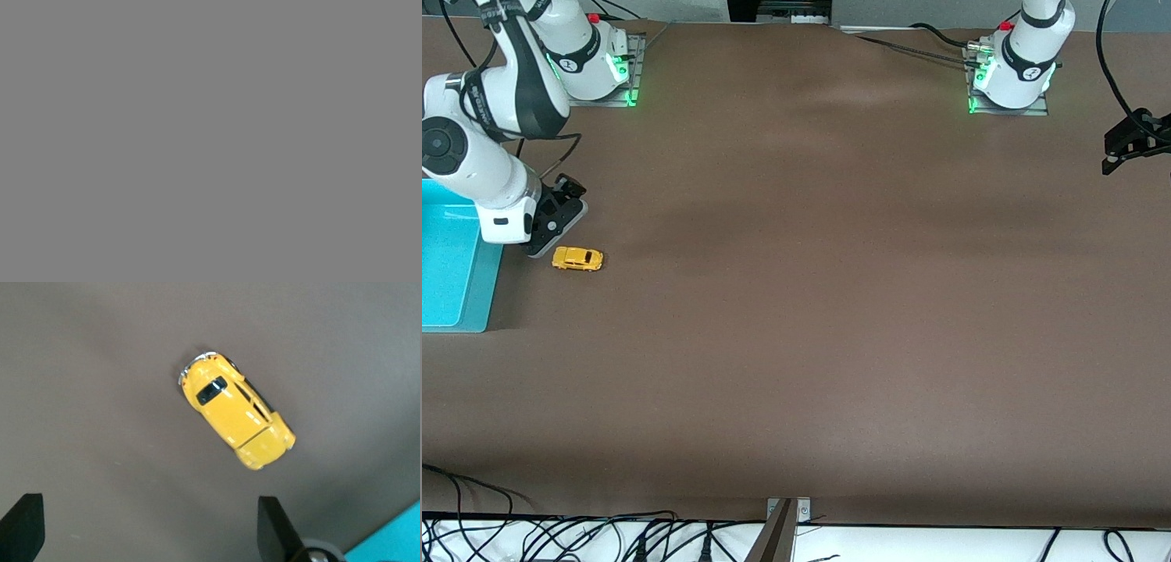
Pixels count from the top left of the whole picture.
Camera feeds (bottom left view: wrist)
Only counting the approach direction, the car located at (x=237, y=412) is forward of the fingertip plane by 10.3 cm.
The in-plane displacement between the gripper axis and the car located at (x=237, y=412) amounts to 5.5 cm to the right and 1.9 cm up.
